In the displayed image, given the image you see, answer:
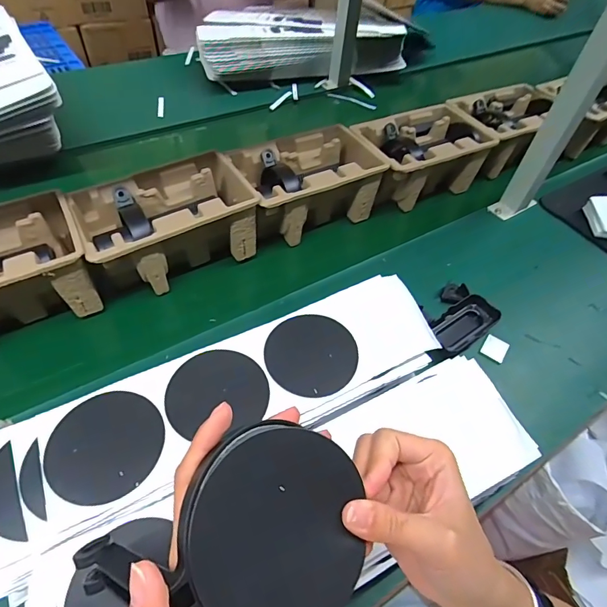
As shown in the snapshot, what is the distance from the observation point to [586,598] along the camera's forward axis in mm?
784

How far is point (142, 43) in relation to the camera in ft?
5.10

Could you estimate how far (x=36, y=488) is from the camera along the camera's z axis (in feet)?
1.05

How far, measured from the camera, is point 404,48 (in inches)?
41.65

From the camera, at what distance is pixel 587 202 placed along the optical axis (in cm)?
73.7

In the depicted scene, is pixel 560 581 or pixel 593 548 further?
pixel 593 548

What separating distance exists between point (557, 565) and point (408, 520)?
2.293 feet

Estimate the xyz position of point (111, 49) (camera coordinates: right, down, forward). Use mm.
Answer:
(-734, -969, 1540)

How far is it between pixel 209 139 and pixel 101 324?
588 millimetres

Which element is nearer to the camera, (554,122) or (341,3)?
(554,122)

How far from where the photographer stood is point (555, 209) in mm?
760

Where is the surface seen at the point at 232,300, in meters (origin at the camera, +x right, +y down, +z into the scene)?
(-0.113, -0.004, 0.635)

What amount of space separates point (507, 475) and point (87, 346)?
524 millimetres

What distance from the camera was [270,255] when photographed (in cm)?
65.4

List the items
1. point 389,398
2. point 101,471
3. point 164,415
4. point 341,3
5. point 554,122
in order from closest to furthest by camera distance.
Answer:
1. point 101,471
2. point 164,415
3. point 389,398
4. point 554,122
5. point 341,3

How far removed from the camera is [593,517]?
69.5 cm

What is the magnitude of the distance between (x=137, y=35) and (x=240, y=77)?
905mm

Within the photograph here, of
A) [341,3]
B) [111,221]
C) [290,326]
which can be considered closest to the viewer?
[290,326]

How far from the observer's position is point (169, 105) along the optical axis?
940 millimetres

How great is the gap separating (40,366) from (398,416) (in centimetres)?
45.9

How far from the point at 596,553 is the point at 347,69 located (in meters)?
1.18

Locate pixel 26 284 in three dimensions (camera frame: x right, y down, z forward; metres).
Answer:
(-0.340, -0.023, 0.495)

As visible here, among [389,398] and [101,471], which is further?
[389,398]
